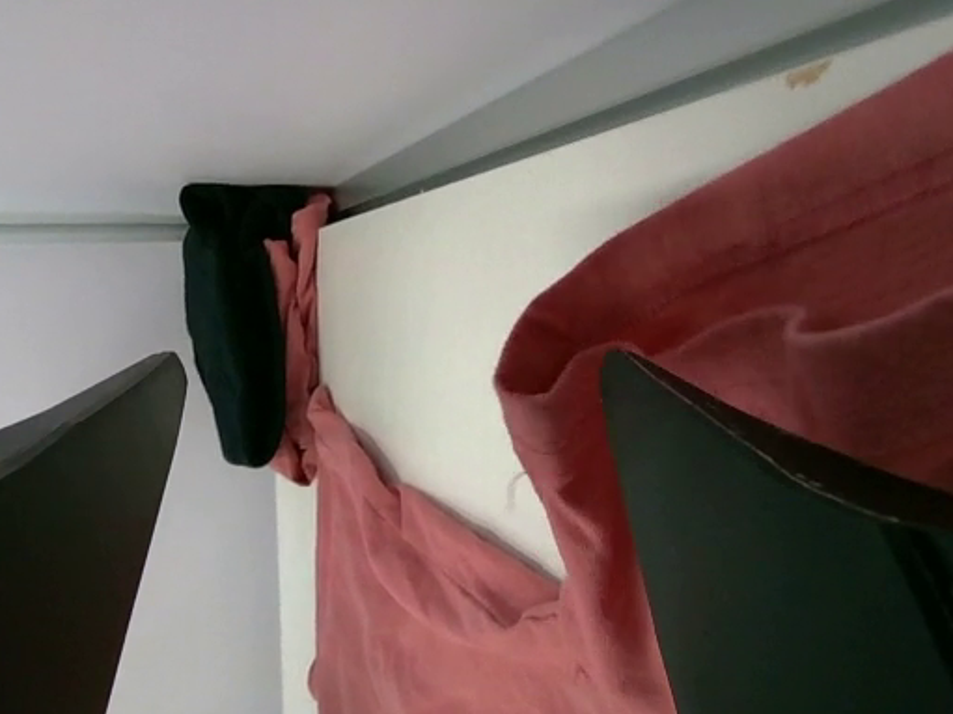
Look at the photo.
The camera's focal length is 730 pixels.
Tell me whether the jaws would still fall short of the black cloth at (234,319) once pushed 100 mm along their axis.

yes

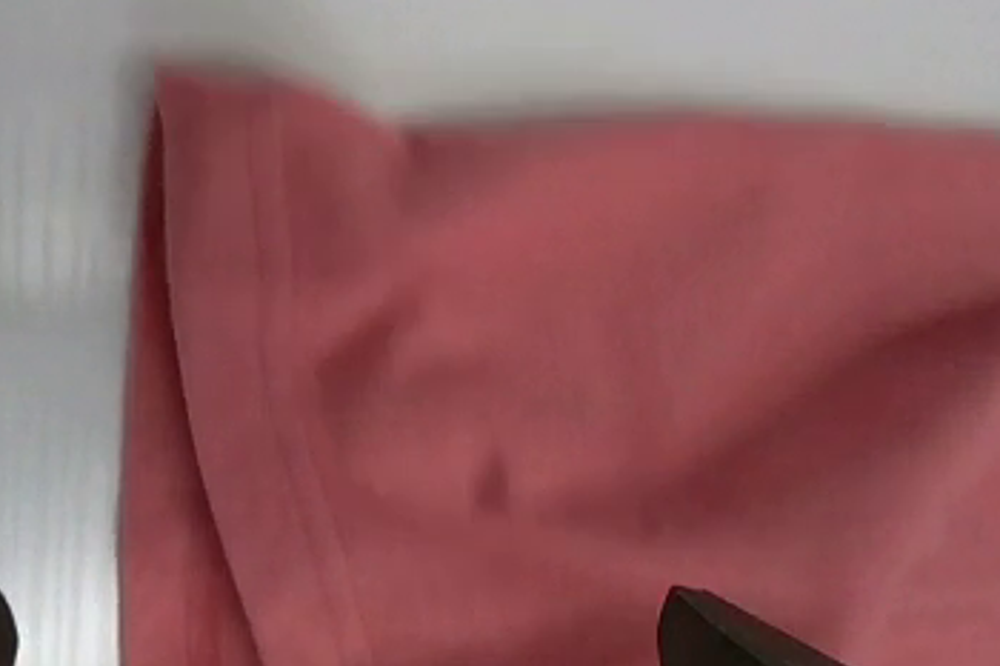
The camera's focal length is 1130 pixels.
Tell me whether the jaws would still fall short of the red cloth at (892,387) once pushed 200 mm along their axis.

no

